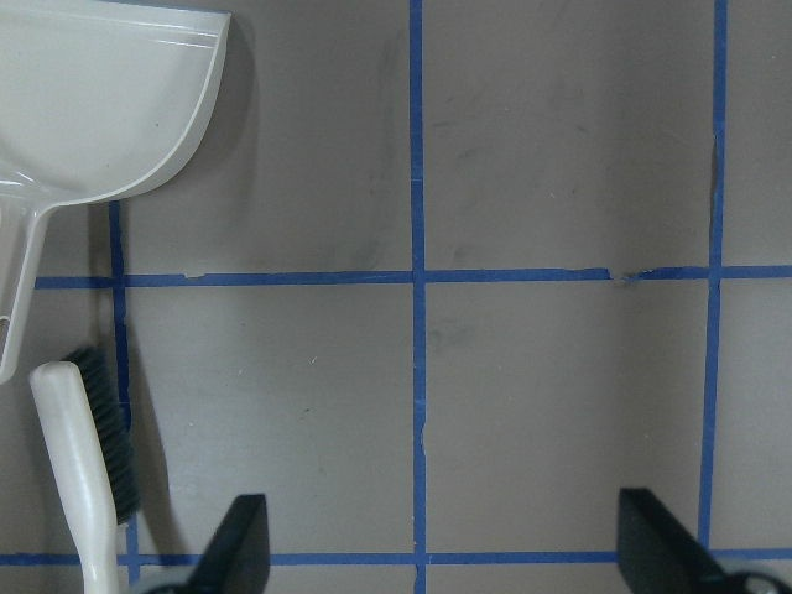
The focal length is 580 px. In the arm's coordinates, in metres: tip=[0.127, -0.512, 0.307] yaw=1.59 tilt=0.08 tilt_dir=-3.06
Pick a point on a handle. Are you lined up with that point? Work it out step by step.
Handle: pixel (56, 383)
Spot straight below the gripper: (419, 361)
Offset right in the picture ~ -0.263 m
Offset up in the picture ~ -0.002 m
Picture right, in the arm's axes = (cos(yaw), sin(yaw)) = (cos(1.59), sin(1.59)) = (-0.019, 1.000)
Picture up, in the arm's axes = (-sin(yaw), cos(yaw)) = (-1.000, -0.019)
Move = offset right * picture right + offset up * picture up = -0.263 * (-0.019, 1.000) + (-0.002) * (-1.000, -0.019) = (0.007, -0.263) m
New position = tip + move = (0.127, -0.512) + (0.007, -0.263) = (0.134, -0.775) m
Distance to move = sqrt(0.007**2 + (-0.263)**2) = 0.263 m
Lined up (within 0.02 m)? 0.263 >= 0.02, so no
